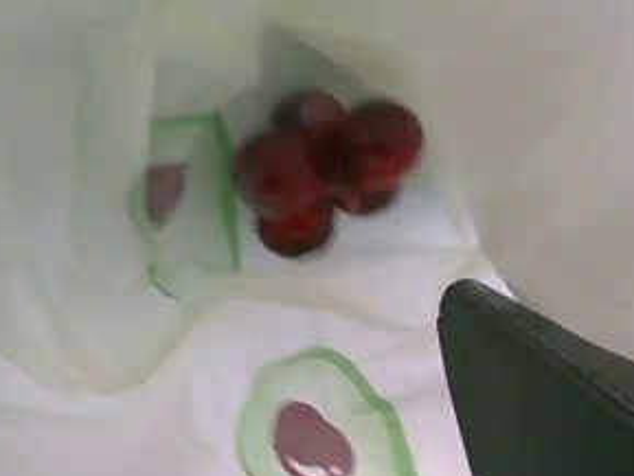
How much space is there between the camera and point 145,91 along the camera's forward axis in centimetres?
20.8

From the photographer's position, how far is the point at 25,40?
0.642 feet

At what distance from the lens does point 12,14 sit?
19.2 centimetres

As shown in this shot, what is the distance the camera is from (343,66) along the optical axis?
22.1 centimetres

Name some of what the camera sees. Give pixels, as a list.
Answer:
- printed film (40, 104)

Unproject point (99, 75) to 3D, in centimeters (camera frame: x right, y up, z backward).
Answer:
(-5.3, 4.0, -20.5)

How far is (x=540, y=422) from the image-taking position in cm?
13.4

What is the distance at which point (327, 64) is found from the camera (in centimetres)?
21.9

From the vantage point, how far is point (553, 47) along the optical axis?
23.6 cm

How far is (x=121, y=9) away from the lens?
0.20 meters
